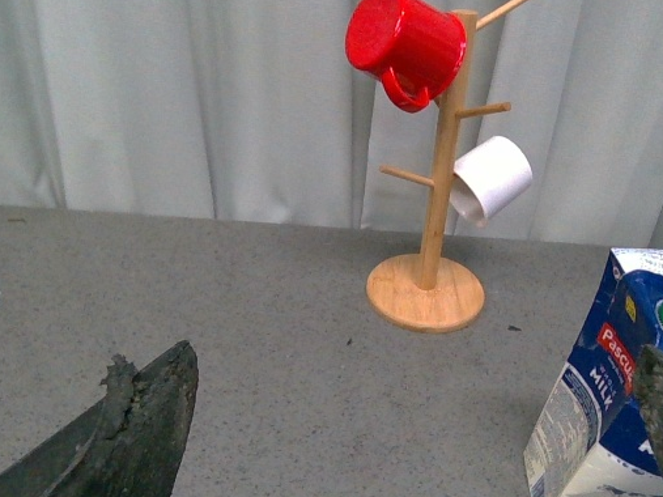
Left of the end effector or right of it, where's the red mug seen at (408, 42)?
right
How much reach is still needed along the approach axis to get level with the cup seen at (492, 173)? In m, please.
0.400 m
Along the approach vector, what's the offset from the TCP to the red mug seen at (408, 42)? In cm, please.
33.3 cm
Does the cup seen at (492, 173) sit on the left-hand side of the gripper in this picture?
no
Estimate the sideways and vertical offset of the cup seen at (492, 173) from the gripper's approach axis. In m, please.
right 0.116 m; down 0.105 m
